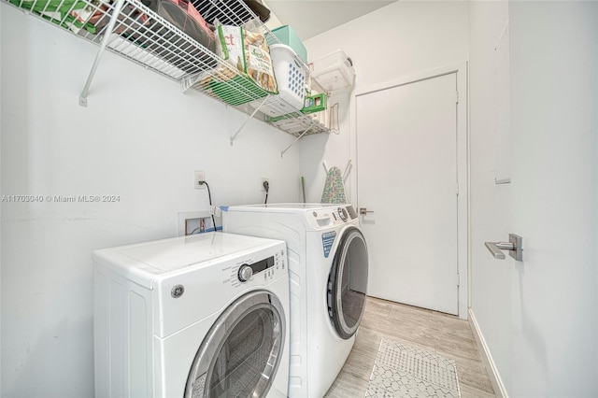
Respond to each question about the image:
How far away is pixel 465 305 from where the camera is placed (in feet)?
5.91

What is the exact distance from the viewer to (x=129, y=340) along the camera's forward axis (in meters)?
0.66

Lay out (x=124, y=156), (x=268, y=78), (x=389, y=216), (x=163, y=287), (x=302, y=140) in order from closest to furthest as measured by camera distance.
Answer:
(x=163, y=287) → (x=124, y=156) → (x=268, y=78) → (x=389, y=216) → (x=302, y=140)

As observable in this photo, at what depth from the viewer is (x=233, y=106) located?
5.42 ft

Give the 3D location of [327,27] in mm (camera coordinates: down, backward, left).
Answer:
(-1974, -2410, -328)

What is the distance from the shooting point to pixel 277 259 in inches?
38.0

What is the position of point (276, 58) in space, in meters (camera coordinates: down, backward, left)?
(-0.98, -1.45, 0.16)

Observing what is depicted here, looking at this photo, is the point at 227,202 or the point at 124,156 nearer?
the point at 124,156

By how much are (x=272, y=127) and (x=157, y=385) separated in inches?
78.6

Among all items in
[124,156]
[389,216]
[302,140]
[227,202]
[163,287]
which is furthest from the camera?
[302,140]

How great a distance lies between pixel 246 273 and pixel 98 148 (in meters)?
0.92

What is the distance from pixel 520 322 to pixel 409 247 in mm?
1488

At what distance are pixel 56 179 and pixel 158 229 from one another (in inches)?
18.1

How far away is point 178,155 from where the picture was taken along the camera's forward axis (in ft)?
4.26

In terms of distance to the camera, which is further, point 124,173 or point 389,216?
point 389,216

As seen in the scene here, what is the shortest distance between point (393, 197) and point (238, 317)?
182 centimetres

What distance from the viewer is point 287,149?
2369 mm

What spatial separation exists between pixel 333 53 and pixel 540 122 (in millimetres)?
1891

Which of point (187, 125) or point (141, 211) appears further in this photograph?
point (187, 125)

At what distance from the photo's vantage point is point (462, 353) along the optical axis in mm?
1427

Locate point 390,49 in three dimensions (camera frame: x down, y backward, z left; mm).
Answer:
(-1508, -2105, -916)

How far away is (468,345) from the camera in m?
1.50

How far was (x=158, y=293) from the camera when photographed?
56 centimetres
